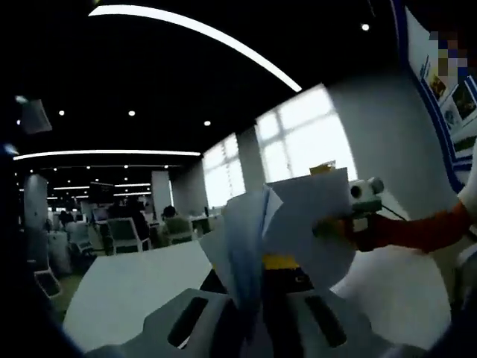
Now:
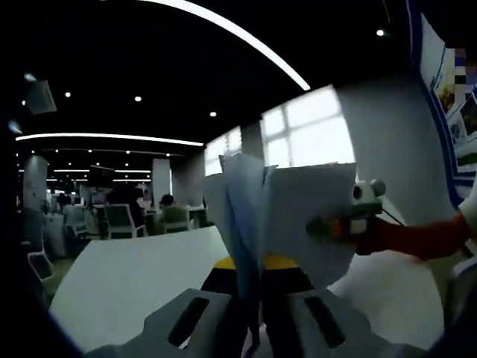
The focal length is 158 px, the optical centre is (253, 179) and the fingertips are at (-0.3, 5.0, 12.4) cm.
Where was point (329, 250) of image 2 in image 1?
[332, 250]
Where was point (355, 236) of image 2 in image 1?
[356, 234]
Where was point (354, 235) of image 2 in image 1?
[356, 233]
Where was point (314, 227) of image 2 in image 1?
[319, 230]
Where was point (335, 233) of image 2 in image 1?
[339, 233]
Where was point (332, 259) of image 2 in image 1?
[335, 259]
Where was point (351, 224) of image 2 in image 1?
[353, 223]
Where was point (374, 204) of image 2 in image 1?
[374, 202]
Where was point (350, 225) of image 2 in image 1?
[353, 224]
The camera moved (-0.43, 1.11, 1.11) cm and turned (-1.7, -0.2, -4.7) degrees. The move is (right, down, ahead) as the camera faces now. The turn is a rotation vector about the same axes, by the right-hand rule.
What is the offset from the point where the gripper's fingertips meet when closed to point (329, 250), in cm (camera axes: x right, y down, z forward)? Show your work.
Match in image 1: (332, 250)
Lens distortion: too large to triangulate
Depth ≈ 21.8 cm
Right of the camera ≈ 12.5 cm
Down from the camera ≈ 11.7 cm
Offset = (right, down, depth) - fingertips = (12.5, 11.7, 21.8) - (-0.3, 5.0, 12.4) = (12.8, 6.7, 9.4) cm
Between the fingers? no
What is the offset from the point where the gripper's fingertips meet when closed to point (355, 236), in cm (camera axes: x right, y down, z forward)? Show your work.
Match in image 1: (356, 234)
Lens distortion: too large to triangulate
Depth ≈ 21.6 cm
Right of the camera ≈ 17.5 cm
Down from the camera ≈ 9.7 cm
Offset = (right, down, depth) - fingertips = (17.5, 9.7, 21.6) - (-0.3, 5.0, 12.4) = (17.8, 4.7, 9.2) cm
Between the fingers? no
